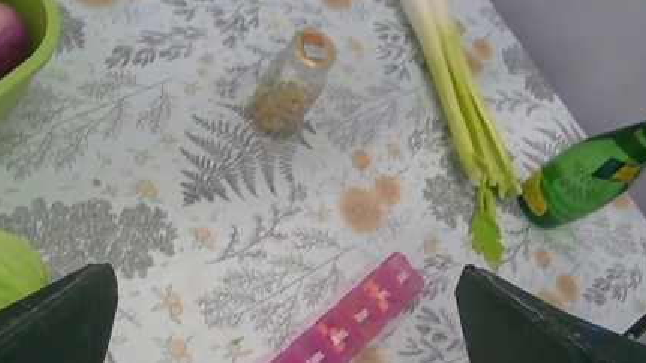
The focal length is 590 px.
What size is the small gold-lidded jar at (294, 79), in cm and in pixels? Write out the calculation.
Real span: about 9.9 cm
Opposite edges: (264, 127), (323, 35)
Span in the image = sqrt((323 - 264)^2 + (127 - 35)^2) = 109 px
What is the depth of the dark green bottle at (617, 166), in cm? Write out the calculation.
Real span: about 5.4 cm
Opposite edges: (598, 135), (630, 185)
Span in the image = sqrt((630 - 598)^2 + (185 - 135)^2) = 59 px
Distance from the camera = focal length * real span / span in the image = 590 * 5.4 / 59 = 54.0 cm
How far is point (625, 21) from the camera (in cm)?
69.2
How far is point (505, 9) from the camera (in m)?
0.80
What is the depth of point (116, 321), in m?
0.42
